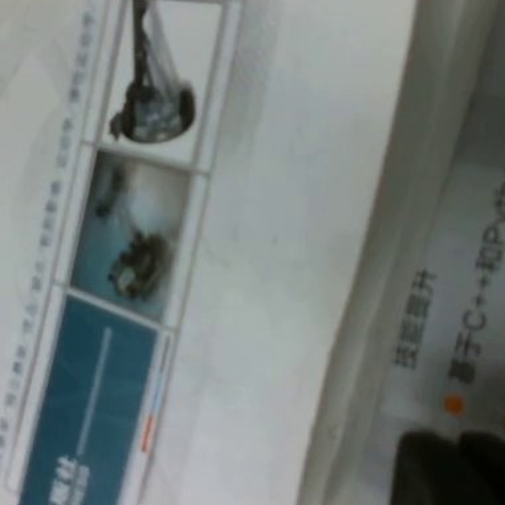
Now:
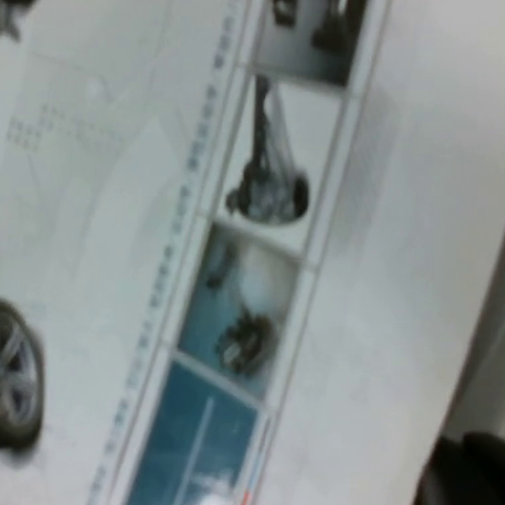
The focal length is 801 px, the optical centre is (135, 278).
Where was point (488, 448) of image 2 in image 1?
on the gripper
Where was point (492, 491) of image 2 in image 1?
on the gripper
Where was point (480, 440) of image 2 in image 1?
on the gripper
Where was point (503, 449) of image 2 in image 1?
on the gripper
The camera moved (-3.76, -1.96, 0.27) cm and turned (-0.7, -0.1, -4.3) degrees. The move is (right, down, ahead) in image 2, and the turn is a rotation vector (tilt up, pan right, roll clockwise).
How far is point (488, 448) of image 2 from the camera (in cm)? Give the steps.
Match in image 1: it moves with the camera, so can't triangulate
Depth by eye ≈ 10.7 cm
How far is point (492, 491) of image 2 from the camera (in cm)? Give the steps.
Match in image 1: it moves with the camera, so can't triangulate
Depth by eye ≈ 9.6 cm
